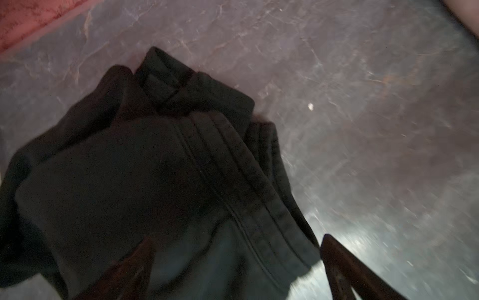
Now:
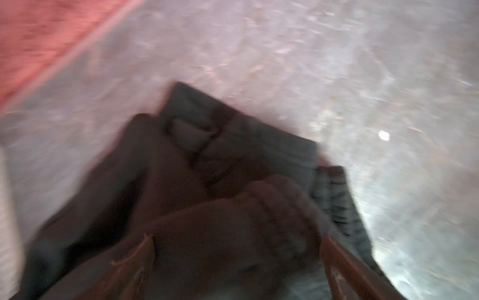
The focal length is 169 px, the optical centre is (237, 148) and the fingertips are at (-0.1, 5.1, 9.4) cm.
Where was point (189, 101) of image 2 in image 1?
[163, 64]
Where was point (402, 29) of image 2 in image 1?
[332, 28]
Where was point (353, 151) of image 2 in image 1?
[287, 116]
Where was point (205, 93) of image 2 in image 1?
[178, 60]
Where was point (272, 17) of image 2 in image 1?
[238, 7]
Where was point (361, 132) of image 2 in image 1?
[294, 102]
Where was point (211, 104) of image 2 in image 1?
[181, 69]
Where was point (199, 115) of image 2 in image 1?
[171, 76]
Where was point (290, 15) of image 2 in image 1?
[251, 7]
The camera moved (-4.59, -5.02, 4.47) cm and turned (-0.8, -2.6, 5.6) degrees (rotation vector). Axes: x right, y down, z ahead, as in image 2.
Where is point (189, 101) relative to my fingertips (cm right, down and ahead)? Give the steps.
In image 1: (163, 64)
Lens distortion: small, but non-square pixels can throw off triangulation
Estimated depth ~ 18.8 cm
Right of the camera ~ -5.3 cm
Down from the camera ~ -4.9 cm
Offset = (right, down, depth) - fingertips = (-5.3, -4.9, 18.8) - (-0.1, 5.1, 9.4) = (-5.2, -10.0, 9.4) cm
Is that point where the fingertips would close? no
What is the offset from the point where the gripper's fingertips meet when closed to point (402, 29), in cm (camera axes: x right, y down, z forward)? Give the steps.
In image 1: (332, 28)
Lens distortion: small
Without the rotation = (332, 28) rotated by (0.8, 2.6, -5.6) degrees = (331, 12)
Shift in x = 331 - 402 = -71 px
Pixels from centre = 331 - 237 = 94 px
Depth = (focal length * move right - pixels from centre * move ahead) / shift = (169 * (-4.59) - 94 * 4.47) / (-71) = (-775.71 - 420.18) / (-71) = -1195.89 / (-71) = 16.8 cm
Right of the camera ~ 16.5 cm
Down from the camera ~ -11.1 cm
Offset = (right, down, depth) - fingertips = (16.5, -11.1, 16.8) - (-0.1, 5.1, 9.4) = (16.6, -16.2, 7.4) cm
Is that point where the fingertips would close? no
